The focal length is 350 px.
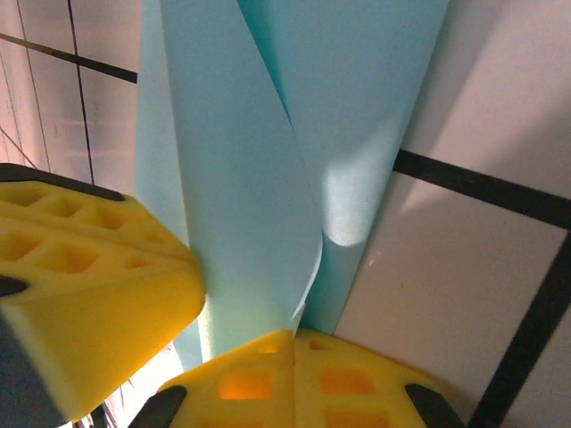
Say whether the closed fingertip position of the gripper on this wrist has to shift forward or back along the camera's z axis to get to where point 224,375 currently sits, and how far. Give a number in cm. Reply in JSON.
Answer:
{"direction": "back", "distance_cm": 2.3}

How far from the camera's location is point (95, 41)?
14.5cm

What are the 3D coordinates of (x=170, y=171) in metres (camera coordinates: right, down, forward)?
(-0.039, -0.016, 0.120)

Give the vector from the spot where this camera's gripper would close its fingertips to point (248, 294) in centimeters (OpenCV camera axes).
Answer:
(-1.2, -1.4, 0.2)

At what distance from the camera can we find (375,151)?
0.210ft

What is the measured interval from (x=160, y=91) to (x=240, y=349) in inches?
3.36

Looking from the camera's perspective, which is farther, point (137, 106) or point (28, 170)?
point (137, 106)

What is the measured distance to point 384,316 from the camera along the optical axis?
7.2 cm

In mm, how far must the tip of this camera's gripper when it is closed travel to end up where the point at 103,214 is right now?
65

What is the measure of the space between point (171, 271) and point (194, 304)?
0.041 ft

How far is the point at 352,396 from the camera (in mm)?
60

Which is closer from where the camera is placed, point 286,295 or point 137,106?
point 286,295

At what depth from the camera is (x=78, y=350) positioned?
73 mm

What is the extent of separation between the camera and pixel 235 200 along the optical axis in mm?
89

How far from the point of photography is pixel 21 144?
326 millimetres

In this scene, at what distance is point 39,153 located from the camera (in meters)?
0.277

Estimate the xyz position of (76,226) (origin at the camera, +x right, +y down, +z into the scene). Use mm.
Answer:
(-52, 2, 88)

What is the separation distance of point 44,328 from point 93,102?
13.0 centimetres

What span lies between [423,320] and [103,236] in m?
0.076

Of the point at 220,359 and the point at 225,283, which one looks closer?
the point at 220,359

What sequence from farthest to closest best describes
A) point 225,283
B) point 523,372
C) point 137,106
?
1. point 137,106
2. point 225,283
3. point 523,372

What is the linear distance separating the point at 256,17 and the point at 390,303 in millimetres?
65

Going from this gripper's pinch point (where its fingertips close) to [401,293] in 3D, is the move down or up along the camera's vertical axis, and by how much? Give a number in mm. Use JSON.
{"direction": "up", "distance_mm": 20}

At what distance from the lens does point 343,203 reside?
7.2cm

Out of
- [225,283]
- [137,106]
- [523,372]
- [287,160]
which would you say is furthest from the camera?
[137,106]

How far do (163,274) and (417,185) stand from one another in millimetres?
59

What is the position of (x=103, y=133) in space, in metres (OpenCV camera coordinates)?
(-0.086, -0.040, 0.165)
